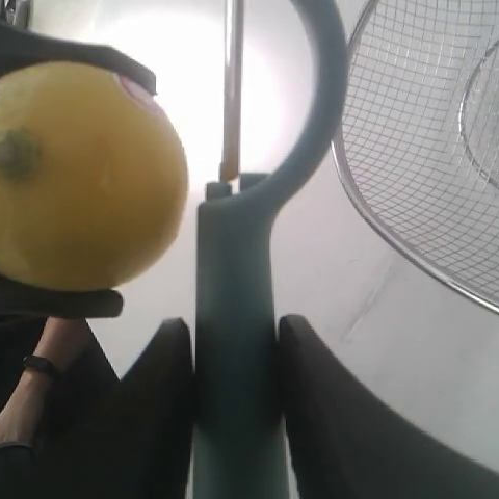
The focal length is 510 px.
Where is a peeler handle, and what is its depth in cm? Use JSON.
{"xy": [237, 344], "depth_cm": 10.4}
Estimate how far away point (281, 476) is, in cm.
10.2
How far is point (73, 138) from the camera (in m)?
0.10
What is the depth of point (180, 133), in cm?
58.3
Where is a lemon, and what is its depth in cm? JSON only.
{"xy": [67, 175], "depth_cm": 10.5}
